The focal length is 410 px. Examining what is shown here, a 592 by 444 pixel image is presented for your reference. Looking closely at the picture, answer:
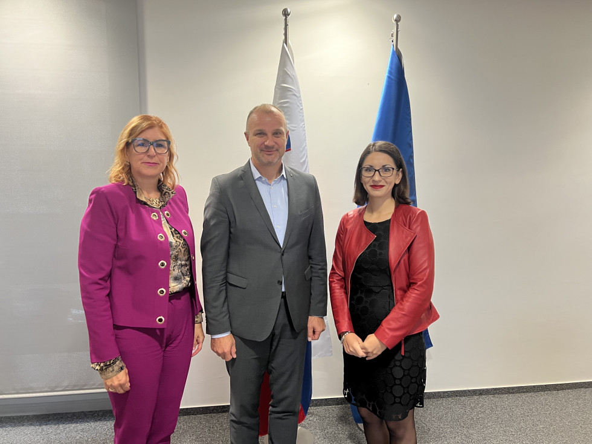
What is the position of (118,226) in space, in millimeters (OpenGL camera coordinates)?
(-708, -17, -1618)

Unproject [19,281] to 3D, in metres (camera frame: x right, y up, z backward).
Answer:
(-1.84, -0.39, -2.70)

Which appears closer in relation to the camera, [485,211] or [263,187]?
[263,187]

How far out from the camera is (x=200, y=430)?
8.79 ft

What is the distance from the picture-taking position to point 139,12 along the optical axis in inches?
107

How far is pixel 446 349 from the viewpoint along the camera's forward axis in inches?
123

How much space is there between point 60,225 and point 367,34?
8.25 feet

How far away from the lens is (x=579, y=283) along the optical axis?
3.21 meters

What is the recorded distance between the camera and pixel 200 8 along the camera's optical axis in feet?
9.02

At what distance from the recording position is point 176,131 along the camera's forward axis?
2.79 m

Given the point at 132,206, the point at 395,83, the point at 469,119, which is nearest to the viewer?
the point at 132,206

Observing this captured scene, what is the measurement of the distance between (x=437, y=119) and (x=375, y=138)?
0.73 m

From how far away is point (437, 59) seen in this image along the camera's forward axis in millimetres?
2990

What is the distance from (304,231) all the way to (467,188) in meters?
1.74

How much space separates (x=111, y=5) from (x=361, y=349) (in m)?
2.63

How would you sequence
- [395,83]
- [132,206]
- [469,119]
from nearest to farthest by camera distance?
[132,206] < [395,83] < [469,119]

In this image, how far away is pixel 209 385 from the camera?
2.92m

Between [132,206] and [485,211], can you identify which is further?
[485,211]

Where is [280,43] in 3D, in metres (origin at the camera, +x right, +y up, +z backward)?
(-0.11, 1.26, -2.86)

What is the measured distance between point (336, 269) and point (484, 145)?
5.93 feet

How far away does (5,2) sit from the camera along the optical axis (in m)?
2.57

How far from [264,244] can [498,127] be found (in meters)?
2.24
